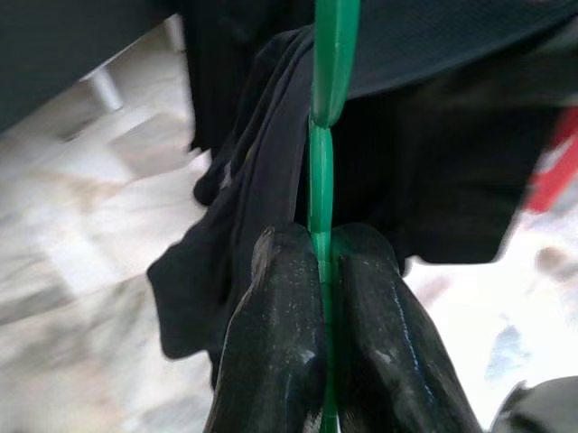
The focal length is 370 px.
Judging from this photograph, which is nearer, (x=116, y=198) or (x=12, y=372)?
(x=12, y=372)

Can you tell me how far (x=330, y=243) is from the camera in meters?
0.09

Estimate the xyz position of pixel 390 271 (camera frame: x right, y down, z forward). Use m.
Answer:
(0.018, 0.010, 0.068)

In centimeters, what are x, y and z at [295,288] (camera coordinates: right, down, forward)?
(0.0, 1.2, 6.5)

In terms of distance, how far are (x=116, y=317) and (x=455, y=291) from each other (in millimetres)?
822

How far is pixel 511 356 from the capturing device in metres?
0.84

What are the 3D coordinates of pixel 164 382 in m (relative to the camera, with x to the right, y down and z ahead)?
(-0.278, 0.354, 0.786)

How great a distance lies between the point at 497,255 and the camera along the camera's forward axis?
197 mm

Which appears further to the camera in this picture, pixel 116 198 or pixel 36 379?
pixel 116 198

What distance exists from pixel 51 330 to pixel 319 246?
3.169ft

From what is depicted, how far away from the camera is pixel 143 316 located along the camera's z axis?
851 mm

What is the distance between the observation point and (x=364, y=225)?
8.7 cm

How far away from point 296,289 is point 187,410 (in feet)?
2.71

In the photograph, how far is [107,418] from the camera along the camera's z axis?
0.76m

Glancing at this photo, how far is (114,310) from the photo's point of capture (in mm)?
855

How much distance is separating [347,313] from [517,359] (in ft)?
3.18

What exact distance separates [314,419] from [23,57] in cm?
105.7

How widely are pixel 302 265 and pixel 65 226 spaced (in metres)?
1.07

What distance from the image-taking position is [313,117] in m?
0.09

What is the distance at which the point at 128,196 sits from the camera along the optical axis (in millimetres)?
1010
